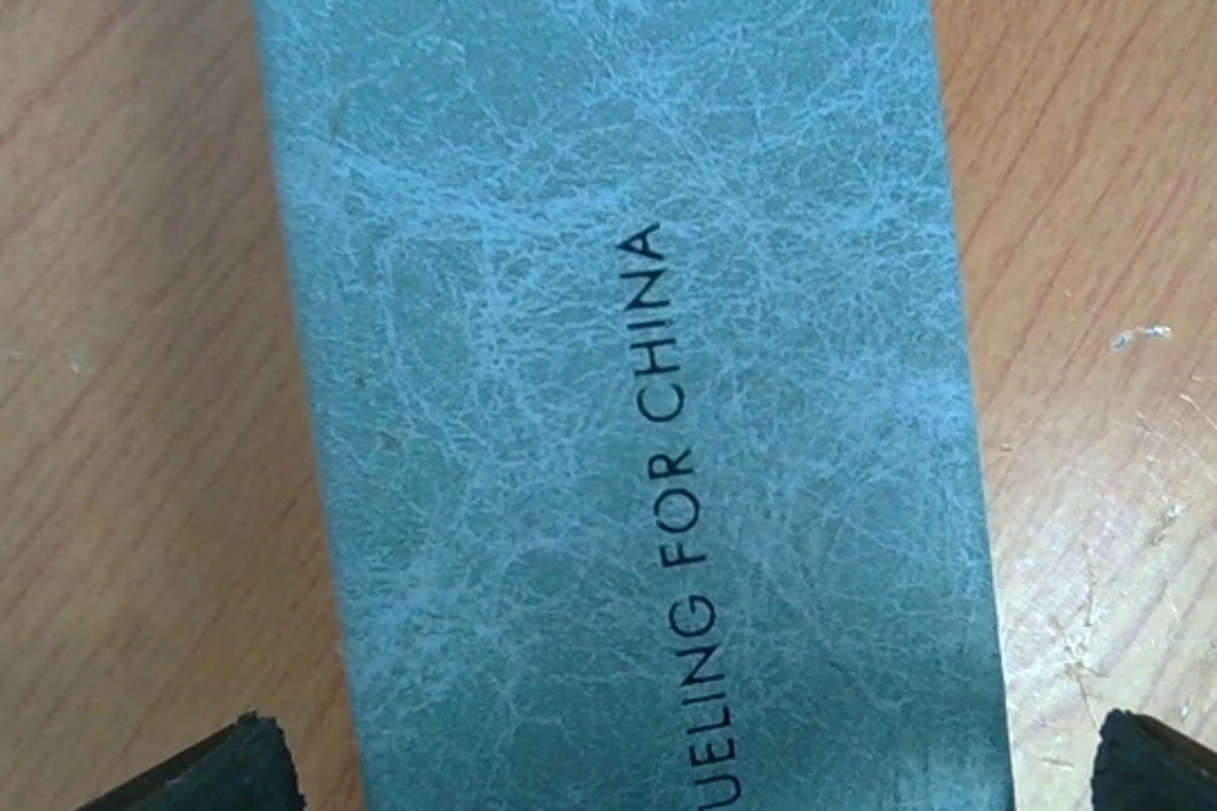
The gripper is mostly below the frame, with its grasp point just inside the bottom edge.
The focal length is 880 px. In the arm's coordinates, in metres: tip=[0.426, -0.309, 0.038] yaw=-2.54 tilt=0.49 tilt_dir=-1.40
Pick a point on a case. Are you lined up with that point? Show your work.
Case: at (643, 425)
Going straight down, the gripper lands at: (692, 771)
Offset right in the image ≈ -0.007 m
Offset up in the image ≈ 0.038 m
Image right, in the arm's axes = (cos(yaw), sin(yaw)) = (cos(-2.54), sin(-2.54)) = (-0.824, -0.566)
Image up, in the arm's axes = (-sin(yaw), cos(yaw)) = (0.566, -0.824)
Move = offset right * image right + offset up * image up = -0.007 * (-0.824, -0.566) + 0.038 * (0.566, -0.824) = (0.027, -0.027) m
Goal = tip + move = (0.426, -0.309) + (0.027, -0.027) = (0.453, -0.336) m
Length of the move = sqrt(0.027^2 + (-0.027)^2) = 0.038 m
Lined up (within 0.02 m)? 0.038 >= 0.02, so no
